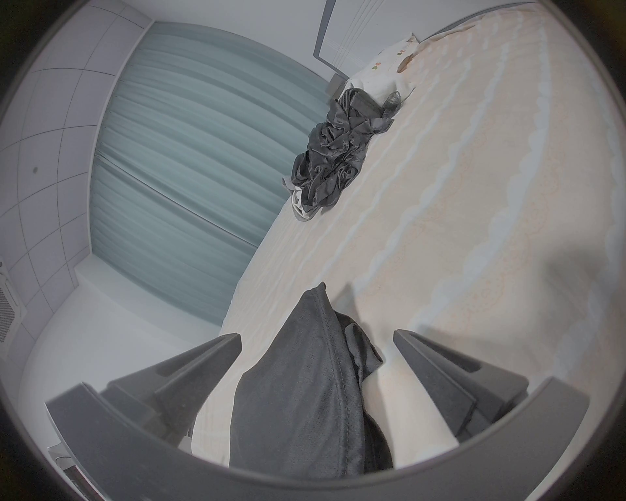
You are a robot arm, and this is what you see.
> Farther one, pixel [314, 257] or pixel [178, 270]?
pixel [178, 270]
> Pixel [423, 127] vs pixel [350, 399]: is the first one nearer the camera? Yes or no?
No
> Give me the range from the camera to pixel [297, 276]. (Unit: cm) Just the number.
32.3
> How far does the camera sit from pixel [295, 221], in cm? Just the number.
58.2
